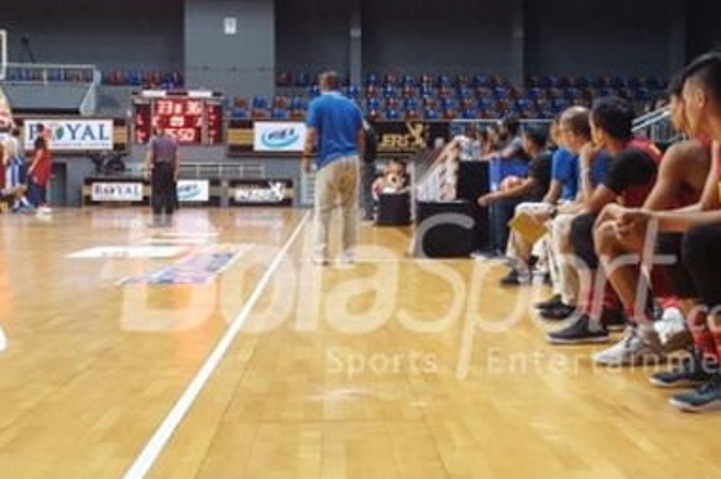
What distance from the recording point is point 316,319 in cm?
620

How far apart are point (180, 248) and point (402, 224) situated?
526 cm

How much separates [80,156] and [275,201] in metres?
3.99

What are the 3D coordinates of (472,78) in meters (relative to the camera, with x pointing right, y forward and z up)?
(2.73, 26.21, 3.93)

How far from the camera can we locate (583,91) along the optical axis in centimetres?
2462

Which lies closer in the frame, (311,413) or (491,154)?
(311,413)

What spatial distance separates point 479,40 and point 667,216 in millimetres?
23301

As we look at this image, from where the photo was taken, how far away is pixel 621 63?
26523mm

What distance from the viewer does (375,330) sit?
19.1 feet

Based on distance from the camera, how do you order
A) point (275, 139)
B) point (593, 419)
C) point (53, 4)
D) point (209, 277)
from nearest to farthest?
point (593, 419) < point (209, 277) < point (275, 139) < point (53, 4)

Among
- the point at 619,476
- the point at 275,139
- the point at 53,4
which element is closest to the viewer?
the point at 619,476

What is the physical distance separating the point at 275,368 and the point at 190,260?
518 cm

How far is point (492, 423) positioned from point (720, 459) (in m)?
0.79

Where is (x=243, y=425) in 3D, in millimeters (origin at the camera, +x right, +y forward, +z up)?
(-384, 3658, -609)

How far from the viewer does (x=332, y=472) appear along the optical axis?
3.05 metres

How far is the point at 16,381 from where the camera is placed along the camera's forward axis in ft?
14.5

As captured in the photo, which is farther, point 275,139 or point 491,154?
point 275,139

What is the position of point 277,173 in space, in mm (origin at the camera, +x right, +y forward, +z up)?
(-1711, 22531, 1376)

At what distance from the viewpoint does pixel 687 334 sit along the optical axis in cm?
446

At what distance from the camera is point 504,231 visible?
10.3 m

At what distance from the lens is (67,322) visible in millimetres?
6083

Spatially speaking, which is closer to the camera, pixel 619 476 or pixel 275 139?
pixel 619 476

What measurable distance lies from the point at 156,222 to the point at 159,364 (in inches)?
422
